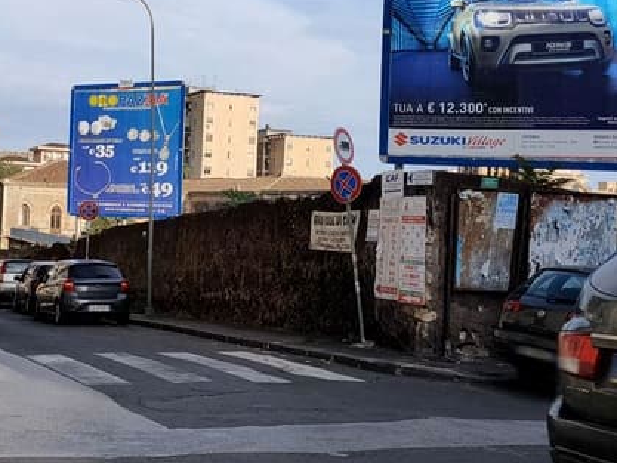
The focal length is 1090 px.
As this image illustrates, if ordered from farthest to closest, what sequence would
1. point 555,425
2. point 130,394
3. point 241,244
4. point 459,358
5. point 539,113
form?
1. point 241,244
2. point 539,113
3. point 459,358
4. point 130,394
5. point 555,425

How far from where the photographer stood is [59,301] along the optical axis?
2506 cm

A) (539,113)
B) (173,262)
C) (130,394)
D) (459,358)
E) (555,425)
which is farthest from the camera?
(173,262)

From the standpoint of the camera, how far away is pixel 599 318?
539 cm

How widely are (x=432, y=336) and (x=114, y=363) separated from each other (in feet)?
15.1

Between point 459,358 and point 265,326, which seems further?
point 265,326

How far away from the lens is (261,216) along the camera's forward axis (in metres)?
22.9

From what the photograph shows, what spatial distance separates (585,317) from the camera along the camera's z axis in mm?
5514

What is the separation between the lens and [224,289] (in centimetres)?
2515

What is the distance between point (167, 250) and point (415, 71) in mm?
11556

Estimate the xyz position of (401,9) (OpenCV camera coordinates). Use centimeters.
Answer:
(176, -421, 2071)

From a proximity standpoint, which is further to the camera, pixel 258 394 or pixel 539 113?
pixel 539 113

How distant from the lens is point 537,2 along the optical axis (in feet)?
67.2

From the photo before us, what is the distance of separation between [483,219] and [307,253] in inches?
209

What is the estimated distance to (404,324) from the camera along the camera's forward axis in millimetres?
16685

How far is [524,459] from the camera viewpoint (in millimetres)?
8511

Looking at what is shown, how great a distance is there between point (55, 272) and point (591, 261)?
1386 centimetres

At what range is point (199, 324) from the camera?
24.5 m

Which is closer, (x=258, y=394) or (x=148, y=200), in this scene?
(x=258, y=394)

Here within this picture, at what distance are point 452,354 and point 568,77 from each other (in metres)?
6.76

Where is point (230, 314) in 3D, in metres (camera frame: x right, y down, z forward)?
(-1.78, 1.86, 24.73)

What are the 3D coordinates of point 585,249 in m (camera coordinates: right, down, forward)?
(4.20, 0.25, 17.21)

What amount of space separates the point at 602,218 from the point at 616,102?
3737 mm
